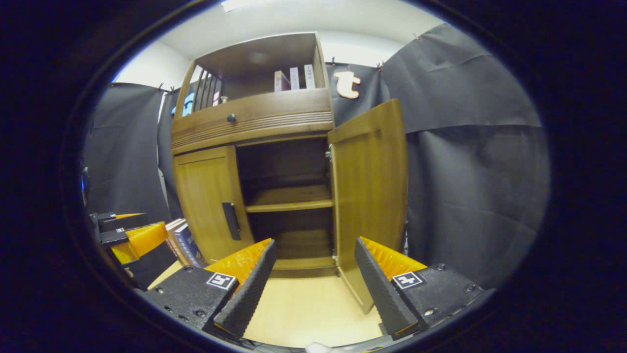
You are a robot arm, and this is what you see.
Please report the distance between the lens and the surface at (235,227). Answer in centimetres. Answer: 39.9
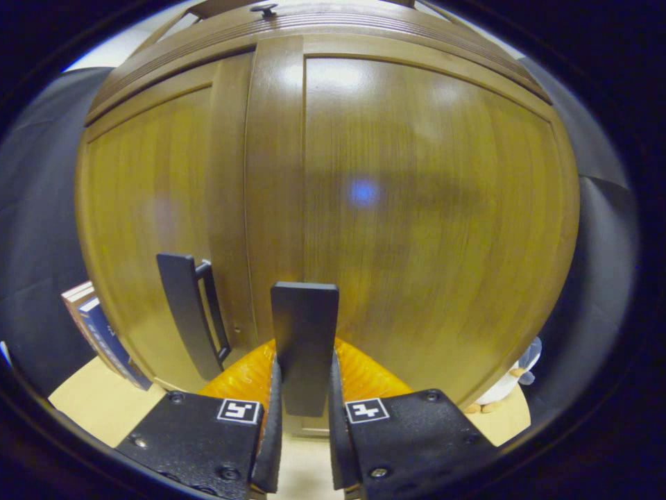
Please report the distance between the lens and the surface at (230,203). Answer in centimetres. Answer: 12.7
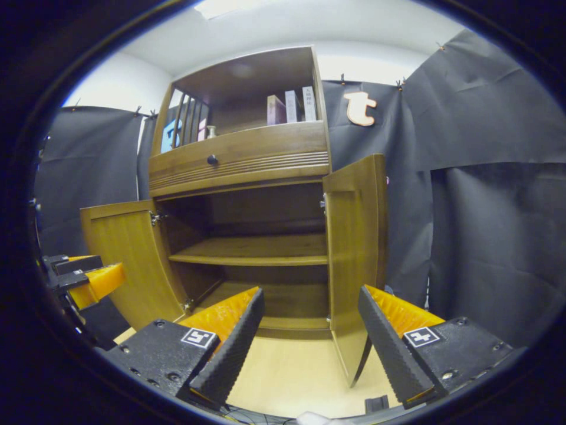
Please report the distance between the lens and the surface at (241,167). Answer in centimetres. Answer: 44.6
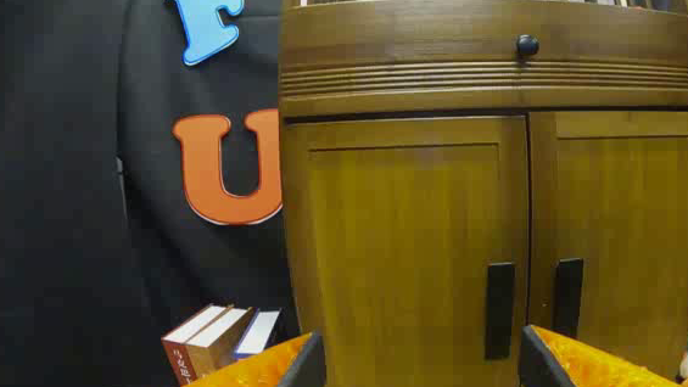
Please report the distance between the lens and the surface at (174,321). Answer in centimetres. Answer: 96.4
